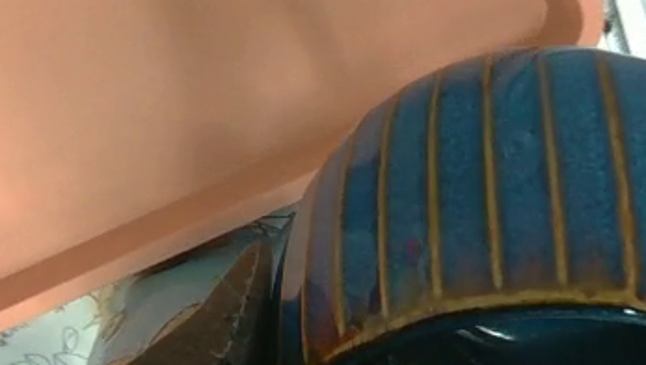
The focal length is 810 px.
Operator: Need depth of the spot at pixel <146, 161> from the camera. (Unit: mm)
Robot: approximately 272 mm
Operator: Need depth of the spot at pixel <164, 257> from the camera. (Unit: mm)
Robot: approximately 264 mm
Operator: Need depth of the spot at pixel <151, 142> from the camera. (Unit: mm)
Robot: approximately 270 mm
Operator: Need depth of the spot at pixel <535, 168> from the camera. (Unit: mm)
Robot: approximately 94 mm
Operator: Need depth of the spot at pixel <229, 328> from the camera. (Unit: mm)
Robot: approximately 100 mm
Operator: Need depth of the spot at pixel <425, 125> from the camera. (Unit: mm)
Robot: approximately 106 mm
